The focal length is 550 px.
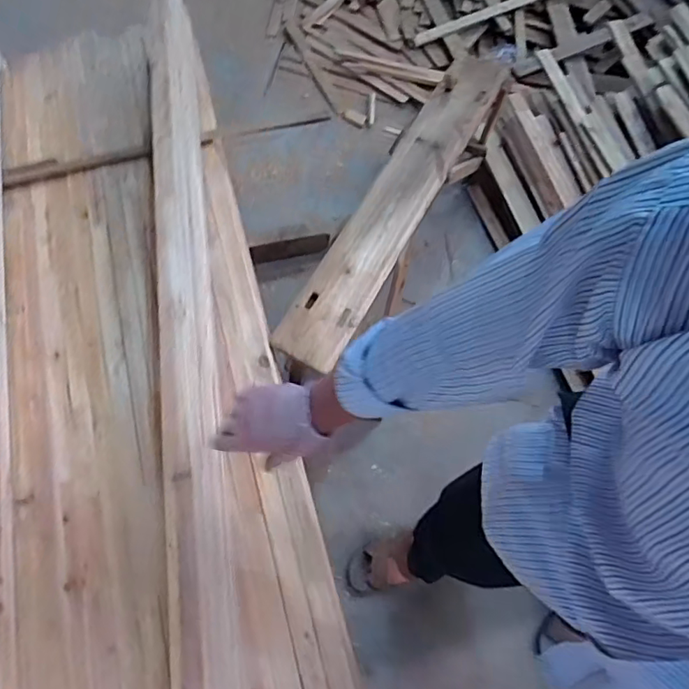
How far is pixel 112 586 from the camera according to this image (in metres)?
0.944

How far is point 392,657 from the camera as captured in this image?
1298mm

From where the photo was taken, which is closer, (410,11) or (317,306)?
(317,306)

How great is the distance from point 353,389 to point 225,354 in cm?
56.4

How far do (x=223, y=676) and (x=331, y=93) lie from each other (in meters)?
1.813

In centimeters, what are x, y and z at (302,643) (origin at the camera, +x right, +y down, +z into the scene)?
(-7.1, 48.5, 92.8)

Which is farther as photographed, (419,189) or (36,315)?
(419,189)

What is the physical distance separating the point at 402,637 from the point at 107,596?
688mm

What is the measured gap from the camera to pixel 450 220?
5.767 ft

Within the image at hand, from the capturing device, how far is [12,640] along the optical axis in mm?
881

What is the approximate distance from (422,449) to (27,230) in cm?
111.9

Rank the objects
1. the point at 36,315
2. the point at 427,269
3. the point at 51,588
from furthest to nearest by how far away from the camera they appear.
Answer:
the point at 427,269 > the point at 36,315 > the point at 51,588

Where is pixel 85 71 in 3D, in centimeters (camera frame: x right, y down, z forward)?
(-72.4, -76.2, 145.9)

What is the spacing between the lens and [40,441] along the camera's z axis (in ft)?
3.367

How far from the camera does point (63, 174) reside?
1316mm

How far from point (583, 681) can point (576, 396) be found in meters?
0.273

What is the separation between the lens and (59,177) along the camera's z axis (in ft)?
4.298

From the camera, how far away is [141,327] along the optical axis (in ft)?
3.749

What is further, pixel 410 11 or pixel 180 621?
pixel 410 11

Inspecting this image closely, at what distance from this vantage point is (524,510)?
1.883ft

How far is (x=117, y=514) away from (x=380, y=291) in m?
0.694

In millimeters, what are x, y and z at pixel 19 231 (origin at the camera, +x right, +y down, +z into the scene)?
(-772, -269, 1254)

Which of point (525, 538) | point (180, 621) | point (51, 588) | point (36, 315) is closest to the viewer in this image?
point (525, 538)
